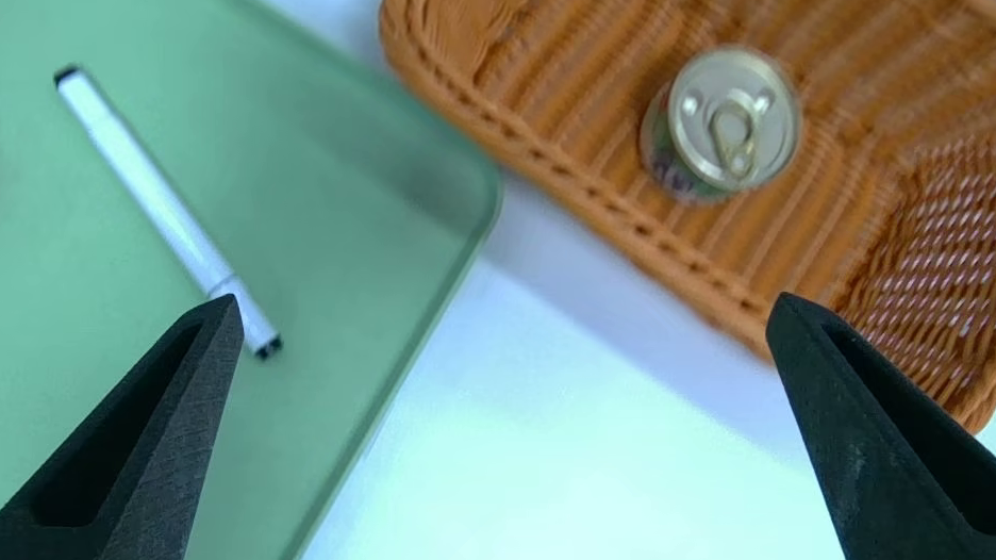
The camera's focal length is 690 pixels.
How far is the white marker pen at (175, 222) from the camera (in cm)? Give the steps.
True span ≈ 15.4 cm
Edges: (61, 70), (272, 352)
Apparent span = √((272 − 61)² + (352 − 70)²) = 352 px
Depth = focal length × true span / apparent span = 690 × 15.4 / 352 = 30.2 cm
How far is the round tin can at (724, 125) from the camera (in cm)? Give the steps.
True span ≈ 7.3 cm
Edges: (664, 186), (780, 70)
Apparent span = √((780 − 664)² + (186 − 70)²) = 164 px
Depth = focal length × true span / apparent span = 690 × 7.3 / 164 = 30.7 cm
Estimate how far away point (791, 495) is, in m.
0.354
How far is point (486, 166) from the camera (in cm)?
33.6
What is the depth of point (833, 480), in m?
0.097
